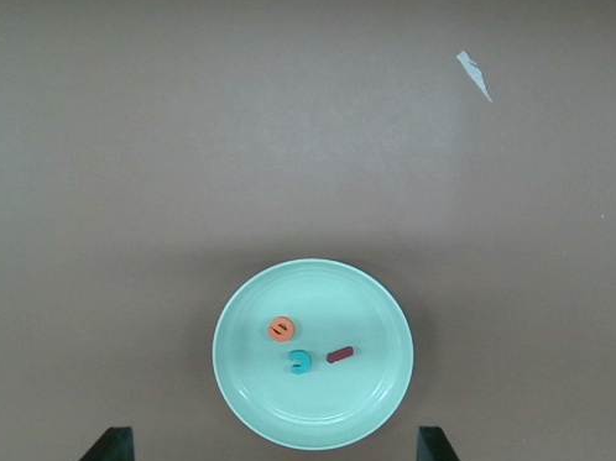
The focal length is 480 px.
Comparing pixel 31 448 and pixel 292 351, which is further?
pixel 31 448

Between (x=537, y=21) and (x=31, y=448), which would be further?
(x=31, y=448)

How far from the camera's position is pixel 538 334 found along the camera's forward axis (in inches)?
18.88

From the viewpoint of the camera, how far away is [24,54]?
0.47 m

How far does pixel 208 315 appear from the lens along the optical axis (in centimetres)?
49.1

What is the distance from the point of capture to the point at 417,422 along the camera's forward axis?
0.49m

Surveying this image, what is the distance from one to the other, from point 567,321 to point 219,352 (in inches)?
13.82

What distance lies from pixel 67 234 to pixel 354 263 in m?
0.29

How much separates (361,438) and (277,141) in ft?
1.00

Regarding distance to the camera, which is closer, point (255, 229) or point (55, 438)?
point (255, 229)

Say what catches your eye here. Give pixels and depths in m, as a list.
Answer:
- green plate (366, 410): 0.480 m

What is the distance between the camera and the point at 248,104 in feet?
1.54

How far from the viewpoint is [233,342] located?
479 mm

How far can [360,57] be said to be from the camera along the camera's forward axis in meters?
0.46

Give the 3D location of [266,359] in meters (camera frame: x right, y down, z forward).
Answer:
(-0.043, 0.133, 0.487)

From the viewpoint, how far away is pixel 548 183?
0.47m

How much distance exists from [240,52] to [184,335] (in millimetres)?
288

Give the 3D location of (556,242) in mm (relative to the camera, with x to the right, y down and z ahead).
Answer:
(244, 12, 470)
